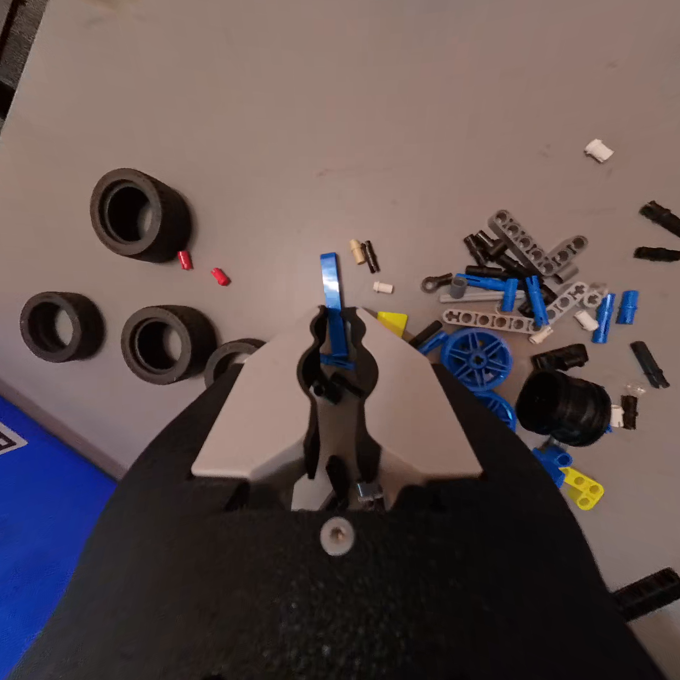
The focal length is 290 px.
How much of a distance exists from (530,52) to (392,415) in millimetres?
177

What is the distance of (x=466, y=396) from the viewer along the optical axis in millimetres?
84

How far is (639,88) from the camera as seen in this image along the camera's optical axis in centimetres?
12.6

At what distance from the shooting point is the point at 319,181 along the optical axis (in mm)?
151

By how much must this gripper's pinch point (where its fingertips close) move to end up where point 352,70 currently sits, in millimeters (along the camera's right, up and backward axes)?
(6, 120, 11)

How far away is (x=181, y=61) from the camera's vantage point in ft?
0.50

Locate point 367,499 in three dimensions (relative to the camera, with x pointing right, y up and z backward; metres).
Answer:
(0.016, -0.090, -0.162)

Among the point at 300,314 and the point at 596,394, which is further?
the point at 300,314

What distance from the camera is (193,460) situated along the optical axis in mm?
66

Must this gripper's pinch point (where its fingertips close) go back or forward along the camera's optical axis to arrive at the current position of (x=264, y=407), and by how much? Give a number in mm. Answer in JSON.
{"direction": "back", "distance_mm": 73}

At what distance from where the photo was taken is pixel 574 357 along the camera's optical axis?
0.13 m

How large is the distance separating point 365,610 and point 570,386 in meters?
0.12

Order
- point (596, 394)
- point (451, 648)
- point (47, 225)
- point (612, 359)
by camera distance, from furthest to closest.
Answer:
point (47, 225)
point (612, 359)
point (596, 394)
point (451, 648)

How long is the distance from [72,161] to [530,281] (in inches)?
10.32

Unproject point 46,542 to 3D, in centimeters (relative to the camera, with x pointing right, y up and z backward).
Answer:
(-14.5, -10.0, -14.1)

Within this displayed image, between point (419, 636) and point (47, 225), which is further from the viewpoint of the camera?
point (47, 225)

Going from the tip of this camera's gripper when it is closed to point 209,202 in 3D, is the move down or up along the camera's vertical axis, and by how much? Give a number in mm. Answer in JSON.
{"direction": "up", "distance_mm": 63}

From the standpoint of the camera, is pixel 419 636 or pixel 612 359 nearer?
pixel 419 636

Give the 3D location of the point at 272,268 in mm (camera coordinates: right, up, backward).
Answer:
(-38, 40, -160)

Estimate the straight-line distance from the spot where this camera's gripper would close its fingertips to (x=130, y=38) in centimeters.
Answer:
18.8

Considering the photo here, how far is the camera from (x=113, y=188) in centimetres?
14.5

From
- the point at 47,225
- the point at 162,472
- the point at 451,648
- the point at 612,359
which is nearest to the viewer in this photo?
the point at 451,648

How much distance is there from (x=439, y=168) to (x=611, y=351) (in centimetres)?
12.4

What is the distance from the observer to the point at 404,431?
74mm

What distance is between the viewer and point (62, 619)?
0.143 feet

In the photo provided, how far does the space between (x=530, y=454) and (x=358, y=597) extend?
0.05m

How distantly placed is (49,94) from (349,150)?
180 millimetres
